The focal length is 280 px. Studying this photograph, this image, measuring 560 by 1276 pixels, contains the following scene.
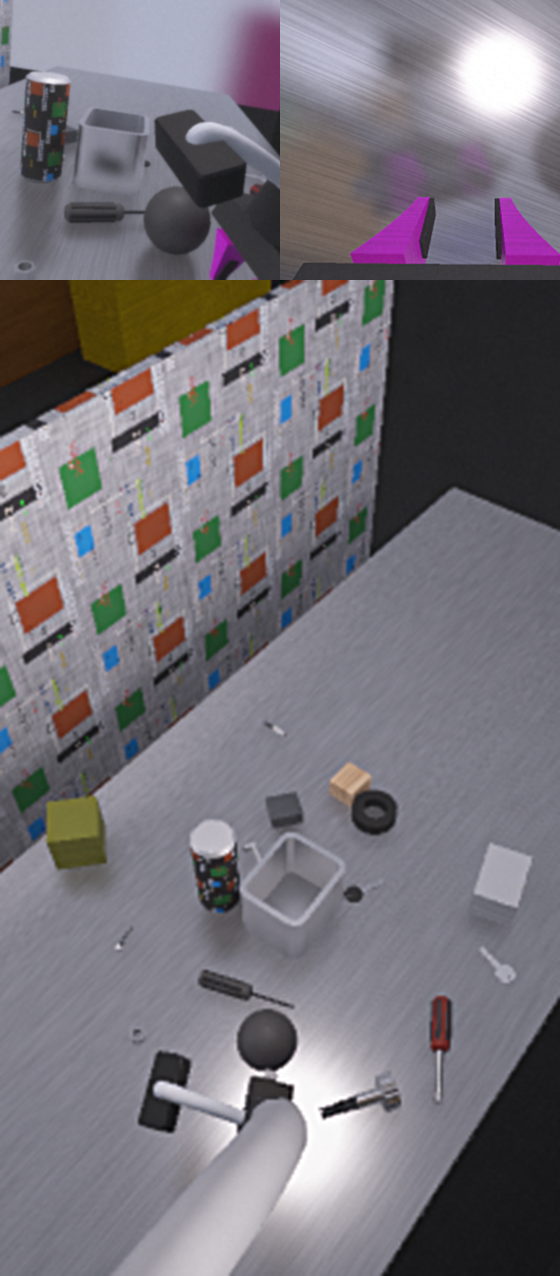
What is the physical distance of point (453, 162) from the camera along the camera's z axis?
5.58 inches

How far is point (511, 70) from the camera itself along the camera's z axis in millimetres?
129

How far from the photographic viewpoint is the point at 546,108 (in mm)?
133

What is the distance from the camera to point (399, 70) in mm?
130

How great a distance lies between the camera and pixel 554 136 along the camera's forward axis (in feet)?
0.450

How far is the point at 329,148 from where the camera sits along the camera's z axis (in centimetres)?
14.0

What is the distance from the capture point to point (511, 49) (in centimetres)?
12.6

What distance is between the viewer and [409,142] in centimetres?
13.9
